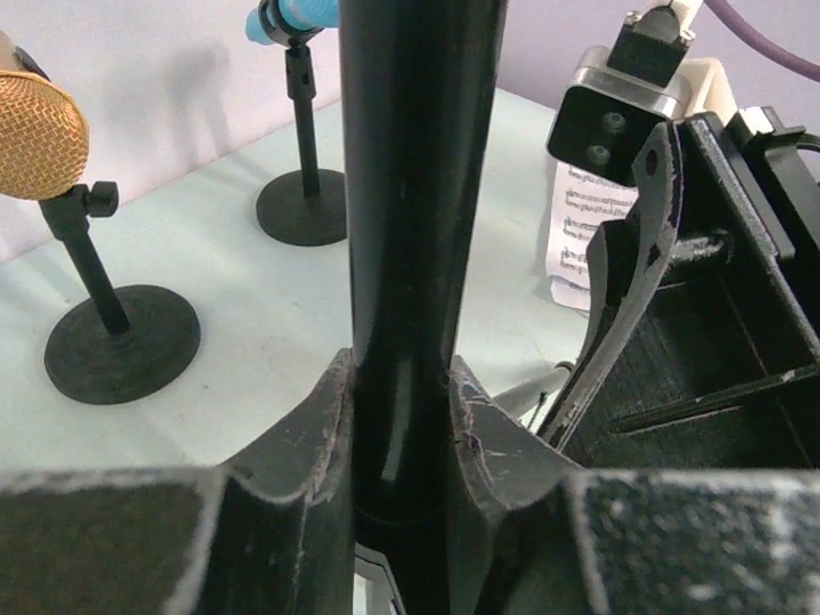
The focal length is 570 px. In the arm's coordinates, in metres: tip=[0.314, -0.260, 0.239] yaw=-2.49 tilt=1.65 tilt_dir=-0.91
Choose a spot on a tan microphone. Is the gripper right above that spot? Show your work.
Tan microphone: pixel (16, 128)
Going straight down, the gripper lands: below the image
Offset right in the image ≈ -0.148 m
Offset up in the image ≈ 0.101 m
Image right, in the arm's axes = (cos(yaw), sin(yaw)) = (cos(-2.49), sin(-2.49)) = (-0.795, -0.606)
Image up, in the arm's axes = (-sin(yaw), cos(yaw)) = (0.606, -0.795)
Move = offset right * image right + offset up * image up = -0.148 * (-0.795, -0.606) + 0.101 * (0.606, -0.795) = (0.179, 0.009) m
New position = tip + move = (0.314, -0.260) + (0.179, 0.009) = (0.493, -0.251) m
Distance to move = sqrt(0.179^2 + 0.009^2) = 0.179 m
Lined up (within 0.02 m)? 0.179 >= 0.02, so no
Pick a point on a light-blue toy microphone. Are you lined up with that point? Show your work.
Light-blue toy microphone: pixel (309, 1)
Going straight down, the gripper lands: below the image
Offset right in the image ≈ -0.068 m
Offset up in the image ≈ 0.311 m
Image right, in the arm's axes = (cos(yaw), sin(yaw)) = (cos(-2.49), sin(-2.49)) = (-0.795, -0.606)
Image up, in the arm's axes = (-sin(yaw), cos(yaw)) = (0.606, -0.795)
Move = offset right * image right + offset up * image up = -0.068 * (-0.795, -0.606) + 0.311 * (0.606, -0.795) = (0.243, -0.206) m
New position = tip + move = (0.314, -0.260) + (0.243, -0.206) = (0.557, -0.466) m
Distance to move = sqrt(0.243^2 + (-0.206)^2) = 0.319 m
Lined up (within 0.02 m)? 0.319 >= 0.02, so no
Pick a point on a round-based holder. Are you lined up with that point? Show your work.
Round-based holder: pixel (105, 368)
Going straight down, the gripper lands: below the image
Offset right in the image ≈ -0.217 m
Offset up in the image ≈ 0.164 m
Image right, in the arm's axes = (cos(yaw), sin(yaw)) = (cos(-2.49), sin(-2.49)) = (-0.795, -0.606)
Image up, in the arm's axes = (-sin(yaw), cos(yaw)) = (0.606, -0.795)
Move = offset right * image right + offset up * image up = -0.217 * (-0.795, -0.606) + 0.164 * (0.606, -0.795) = (0.272, 0.001) m
New position = tip + move = (0.314, -0.260) + (0.272, 0.001) = (0.586, -0.259) m
Distance to move = sqrt(0.272^2 + 0.001^2) = 0.272 m
Lined up (within 0.02 m)? 0.272 >= 0.02, so no
